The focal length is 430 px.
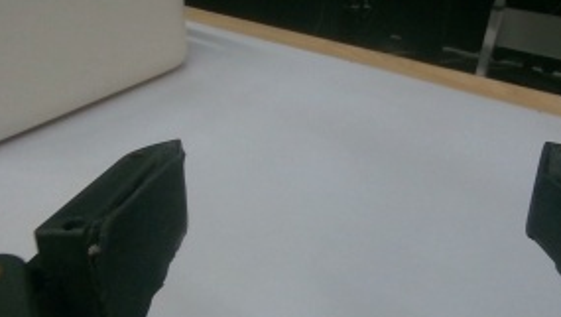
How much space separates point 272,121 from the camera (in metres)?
0.375

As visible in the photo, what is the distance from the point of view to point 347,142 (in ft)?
1.134

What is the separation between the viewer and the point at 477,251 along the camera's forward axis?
250mm

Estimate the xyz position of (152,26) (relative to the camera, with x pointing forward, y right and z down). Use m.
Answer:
(0.400, -0.117, -0.122)

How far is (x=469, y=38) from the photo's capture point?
5.810 ft

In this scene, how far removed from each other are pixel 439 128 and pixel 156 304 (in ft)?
0.858

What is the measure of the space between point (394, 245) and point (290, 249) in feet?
0.206

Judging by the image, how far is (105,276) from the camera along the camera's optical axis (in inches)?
2.63

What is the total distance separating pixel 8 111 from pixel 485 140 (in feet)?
1.225

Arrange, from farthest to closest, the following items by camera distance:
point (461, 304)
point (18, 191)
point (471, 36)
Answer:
point (471, 36), point (18, 191), point (461, 304)

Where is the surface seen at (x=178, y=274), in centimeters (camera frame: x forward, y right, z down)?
(24.2, -5.5, 6.3)

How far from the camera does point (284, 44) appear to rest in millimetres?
576

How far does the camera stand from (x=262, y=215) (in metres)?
0.279

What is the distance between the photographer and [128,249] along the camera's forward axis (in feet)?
0.240

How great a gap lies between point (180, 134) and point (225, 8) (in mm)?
1435

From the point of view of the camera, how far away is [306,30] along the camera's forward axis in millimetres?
1621

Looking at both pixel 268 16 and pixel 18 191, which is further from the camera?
pixel 268 16

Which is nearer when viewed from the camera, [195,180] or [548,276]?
[548,276]

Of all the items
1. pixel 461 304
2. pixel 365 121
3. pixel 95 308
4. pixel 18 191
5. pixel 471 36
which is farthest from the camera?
pixel 471 36

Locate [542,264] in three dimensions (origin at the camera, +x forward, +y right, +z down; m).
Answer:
(0.240, 0.153, 0.062)

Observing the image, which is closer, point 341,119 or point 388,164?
point 388,164

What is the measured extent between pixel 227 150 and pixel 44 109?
0.149 metres

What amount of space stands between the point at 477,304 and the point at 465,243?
4.4cm
